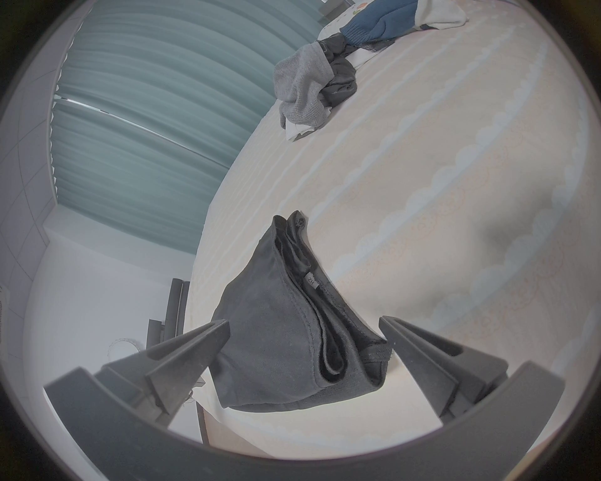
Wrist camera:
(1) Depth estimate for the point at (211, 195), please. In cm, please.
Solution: 162.5 centimeters
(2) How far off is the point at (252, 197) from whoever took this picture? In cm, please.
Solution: 41.1 centimeters
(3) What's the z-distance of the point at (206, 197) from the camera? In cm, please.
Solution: 163.0 centimeters
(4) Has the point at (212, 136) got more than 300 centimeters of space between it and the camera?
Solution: nope
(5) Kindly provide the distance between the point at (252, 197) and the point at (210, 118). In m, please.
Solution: 1.262 meters
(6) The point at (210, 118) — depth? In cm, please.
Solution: 104.0 centimeters
